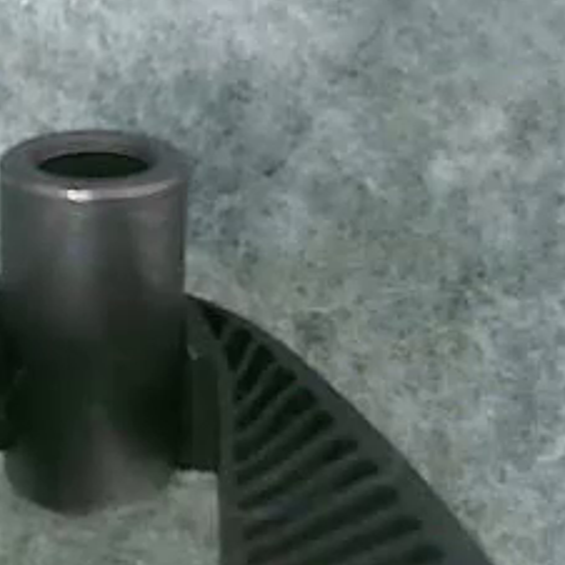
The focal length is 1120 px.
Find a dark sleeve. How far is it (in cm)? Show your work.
Location: (91, 268)
Edge pixels: (95, 131), (95, 511)
Span in the image = 511 − 131 = 380 px
Real span ≈ 3.9 cm
Depth = focal length × real span ÷ span in the image = 1120 × 3.9 ÷ 380 = 11.5 cm
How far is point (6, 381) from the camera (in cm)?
11.5
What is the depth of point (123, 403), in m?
0.11
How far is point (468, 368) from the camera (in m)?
0.14
